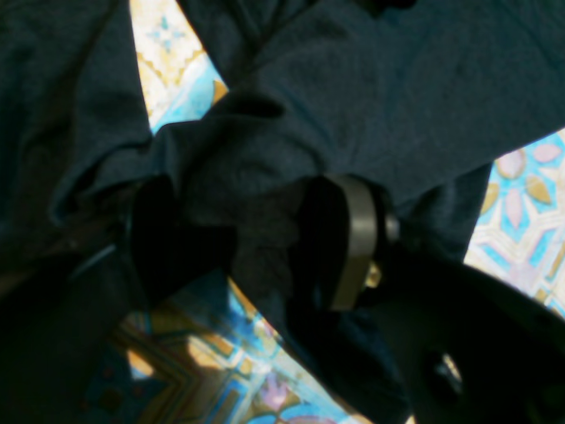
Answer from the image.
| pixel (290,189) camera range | 4.1 inches |
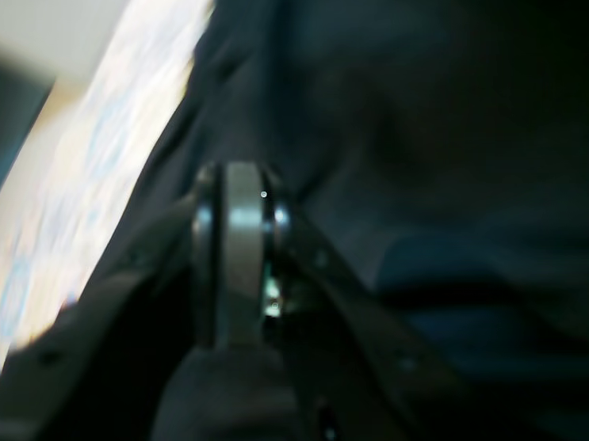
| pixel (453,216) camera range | 6.1 inches |
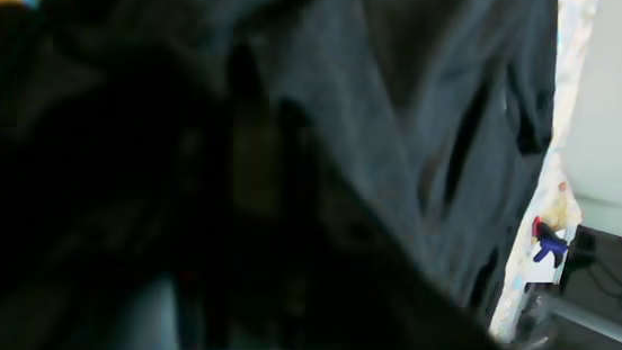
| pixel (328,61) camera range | 5.8 inches |
